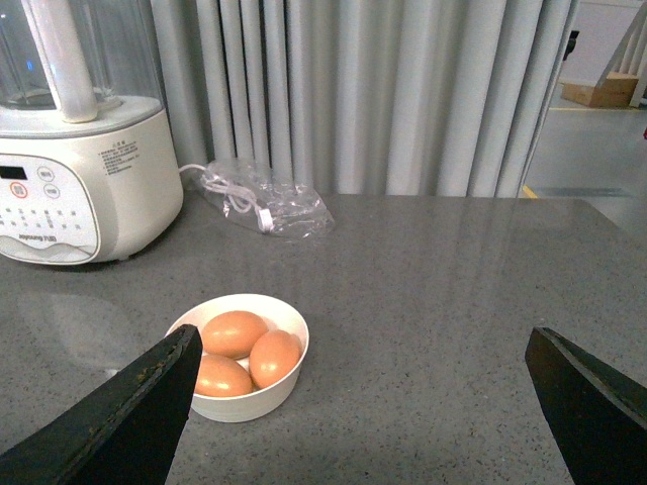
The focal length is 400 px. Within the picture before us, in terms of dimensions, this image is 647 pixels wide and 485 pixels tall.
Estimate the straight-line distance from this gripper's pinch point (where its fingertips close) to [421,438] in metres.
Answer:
0.250

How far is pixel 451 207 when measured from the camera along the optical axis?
2.240 ft

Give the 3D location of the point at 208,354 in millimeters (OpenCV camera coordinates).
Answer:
(-103, 95, 358)

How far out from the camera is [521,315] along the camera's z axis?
43.4 cm

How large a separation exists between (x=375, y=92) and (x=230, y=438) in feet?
1.840

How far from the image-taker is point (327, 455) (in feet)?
0.969

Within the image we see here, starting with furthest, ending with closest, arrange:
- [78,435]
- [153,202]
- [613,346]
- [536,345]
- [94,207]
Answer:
[153,202]
[94,207]
[613,346]
[536,345]
[78,435]

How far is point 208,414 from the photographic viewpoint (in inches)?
12.12

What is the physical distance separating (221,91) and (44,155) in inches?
12.48

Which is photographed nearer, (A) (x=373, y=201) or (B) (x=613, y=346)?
(B) (x=613, y=346)

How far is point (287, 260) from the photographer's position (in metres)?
0.538

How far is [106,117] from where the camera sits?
1.546 feet

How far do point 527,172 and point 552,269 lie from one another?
0.260 m

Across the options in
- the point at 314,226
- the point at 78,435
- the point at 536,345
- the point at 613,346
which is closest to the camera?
the point at 78,435

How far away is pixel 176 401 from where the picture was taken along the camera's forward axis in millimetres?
87

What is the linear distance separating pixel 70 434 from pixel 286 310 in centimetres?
31.1

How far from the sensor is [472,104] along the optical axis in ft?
2.093

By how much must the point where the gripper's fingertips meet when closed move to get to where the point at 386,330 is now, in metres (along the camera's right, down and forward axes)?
(0.057, 0.063, 0.314)

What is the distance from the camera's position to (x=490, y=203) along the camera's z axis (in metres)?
0.692

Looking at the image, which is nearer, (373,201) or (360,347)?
(360,347)

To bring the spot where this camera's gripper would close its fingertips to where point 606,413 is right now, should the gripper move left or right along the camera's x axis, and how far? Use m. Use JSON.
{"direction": "right", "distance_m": 0.045}

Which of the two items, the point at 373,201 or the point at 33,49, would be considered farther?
the point at 373,201

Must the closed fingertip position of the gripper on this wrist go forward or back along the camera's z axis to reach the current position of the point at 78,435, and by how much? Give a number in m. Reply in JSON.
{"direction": "back", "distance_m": 0.037}

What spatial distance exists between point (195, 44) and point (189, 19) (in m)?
0.036

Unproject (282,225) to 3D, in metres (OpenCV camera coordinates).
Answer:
(-0.061, -0.032, 0.590)

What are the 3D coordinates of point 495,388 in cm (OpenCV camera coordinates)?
(15.0, 12.3, 34.8)

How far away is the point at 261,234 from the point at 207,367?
0.307m
